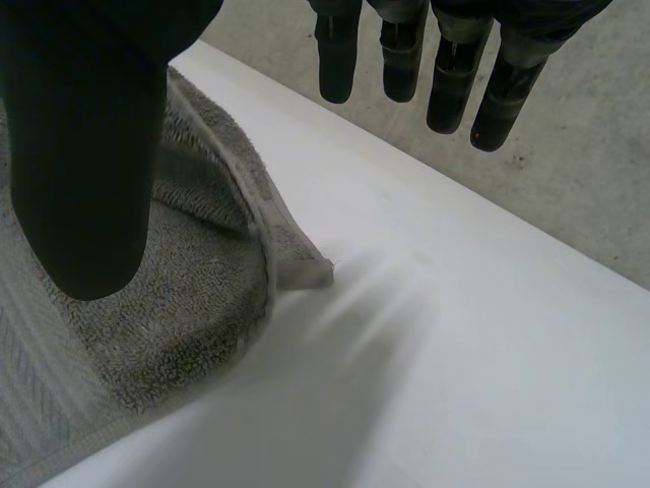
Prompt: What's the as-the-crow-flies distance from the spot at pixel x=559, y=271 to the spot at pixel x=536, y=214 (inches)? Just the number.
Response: 5.1

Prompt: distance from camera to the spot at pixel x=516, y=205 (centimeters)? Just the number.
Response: 62.4

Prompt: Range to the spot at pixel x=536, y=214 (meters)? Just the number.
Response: 0.613

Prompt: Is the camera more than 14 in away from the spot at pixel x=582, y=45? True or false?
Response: True.

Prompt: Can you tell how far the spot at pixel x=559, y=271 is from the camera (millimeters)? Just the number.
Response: 514

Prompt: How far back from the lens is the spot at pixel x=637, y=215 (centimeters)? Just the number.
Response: 55.0

